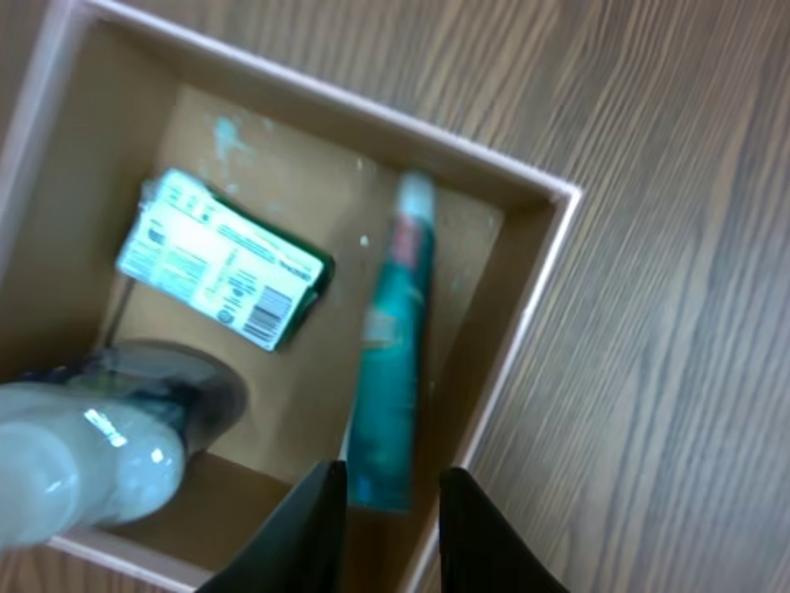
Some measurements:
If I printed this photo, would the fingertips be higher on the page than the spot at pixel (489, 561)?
yes
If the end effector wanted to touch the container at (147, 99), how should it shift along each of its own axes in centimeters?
left: 10.9, up: 4.7 and forward: 18.5
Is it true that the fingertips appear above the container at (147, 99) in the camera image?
no
